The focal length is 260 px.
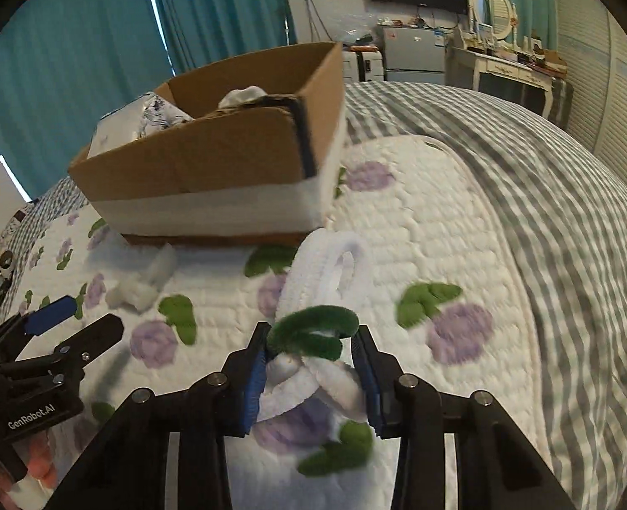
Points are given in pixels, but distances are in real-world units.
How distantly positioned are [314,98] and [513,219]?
17.5cm

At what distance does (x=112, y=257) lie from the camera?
224 mm

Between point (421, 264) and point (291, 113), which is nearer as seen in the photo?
point (291, 113)

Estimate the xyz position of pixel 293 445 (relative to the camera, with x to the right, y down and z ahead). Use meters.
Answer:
(-0.011, 0.105, 0.115)

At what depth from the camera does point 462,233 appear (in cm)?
17.3

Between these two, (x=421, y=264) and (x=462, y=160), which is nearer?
(x=421, y=264)

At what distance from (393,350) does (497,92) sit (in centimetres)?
226.5

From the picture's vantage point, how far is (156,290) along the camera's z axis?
0.602 ft

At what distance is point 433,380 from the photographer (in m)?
0.127

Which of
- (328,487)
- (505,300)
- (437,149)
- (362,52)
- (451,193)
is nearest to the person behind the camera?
(328,487)

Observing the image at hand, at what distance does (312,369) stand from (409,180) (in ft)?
0.604

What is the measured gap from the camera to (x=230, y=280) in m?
0.186

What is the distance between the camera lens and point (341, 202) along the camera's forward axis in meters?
0.213

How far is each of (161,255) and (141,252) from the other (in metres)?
0.061

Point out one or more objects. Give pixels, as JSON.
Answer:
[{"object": "dresser", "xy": [511, 69]}, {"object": "grey checked sheet", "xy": [544, 200]}]

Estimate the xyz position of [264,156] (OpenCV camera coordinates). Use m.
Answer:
(-0.025, -0.049, 0.123)

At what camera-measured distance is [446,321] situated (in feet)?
0.478

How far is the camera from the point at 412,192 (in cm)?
20.4
